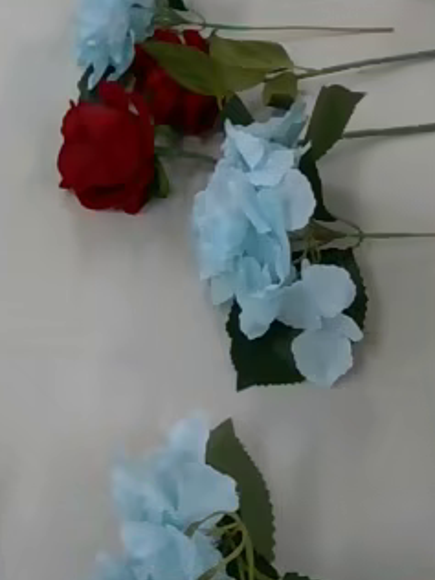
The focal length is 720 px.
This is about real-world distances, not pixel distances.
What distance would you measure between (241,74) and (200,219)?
0.165m

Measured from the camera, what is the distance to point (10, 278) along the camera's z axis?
0.490 meters

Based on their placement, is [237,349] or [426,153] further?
[426,153]

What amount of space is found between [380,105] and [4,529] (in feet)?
1.363

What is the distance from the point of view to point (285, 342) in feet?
1.498

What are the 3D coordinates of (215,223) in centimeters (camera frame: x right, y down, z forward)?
(-0.1, -4.1, 43.4)

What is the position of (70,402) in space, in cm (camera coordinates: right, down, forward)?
(-8.7, 6.7, 44.1)

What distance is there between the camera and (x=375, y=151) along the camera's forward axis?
0.553 meters

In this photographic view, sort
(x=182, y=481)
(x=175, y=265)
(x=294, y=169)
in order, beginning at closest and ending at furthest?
(x=182, y=481) < (x=294, y=169) < (x=175, y=265)

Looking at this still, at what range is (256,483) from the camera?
41.0cm

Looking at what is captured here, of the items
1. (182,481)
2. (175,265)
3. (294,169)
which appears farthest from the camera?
(175,265)

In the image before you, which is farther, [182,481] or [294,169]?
[294,169]

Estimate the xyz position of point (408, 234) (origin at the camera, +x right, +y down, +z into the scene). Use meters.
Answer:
(0.136, -0.040, 0.505)

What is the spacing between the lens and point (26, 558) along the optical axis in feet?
1.292

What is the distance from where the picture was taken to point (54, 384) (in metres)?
0.448

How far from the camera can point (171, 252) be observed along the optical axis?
1.643 ft

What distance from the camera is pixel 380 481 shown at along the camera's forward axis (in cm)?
41.3

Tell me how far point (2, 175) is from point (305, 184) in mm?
245

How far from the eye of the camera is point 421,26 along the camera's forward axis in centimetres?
63.9

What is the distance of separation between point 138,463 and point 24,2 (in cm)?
47.9

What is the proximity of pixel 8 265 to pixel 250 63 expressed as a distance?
9.35 inches

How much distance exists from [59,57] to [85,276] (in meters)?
0.229
